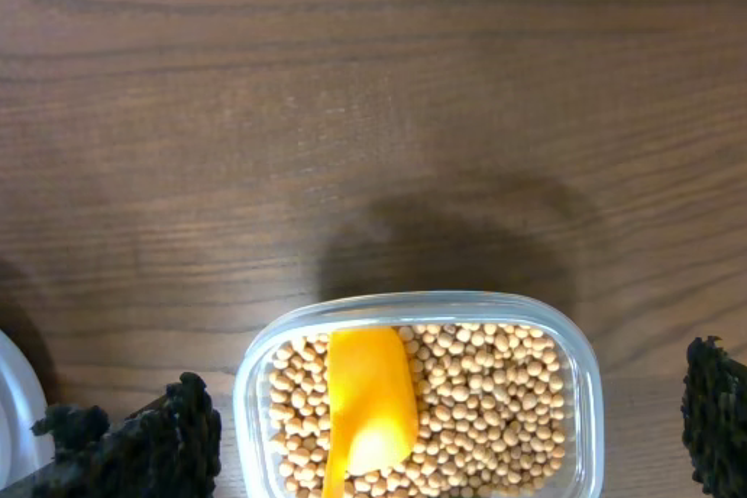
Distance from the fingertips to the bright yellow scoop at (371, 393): 108 millimeters.
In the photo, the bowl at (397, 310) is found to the left of the gripper.
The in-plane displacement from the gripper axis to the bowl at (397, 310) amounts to 16 millimeters to the left and 41 millimeters down.
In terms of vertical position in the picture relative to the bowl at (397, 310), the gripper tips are further down.
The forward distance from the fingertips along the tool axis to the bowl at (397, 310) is 97 millimeters.
